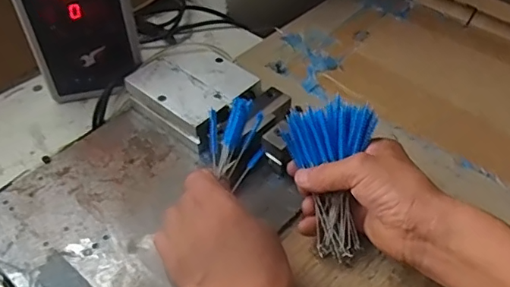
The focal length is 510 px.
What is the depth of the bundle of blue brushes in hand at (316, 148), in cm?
43.6
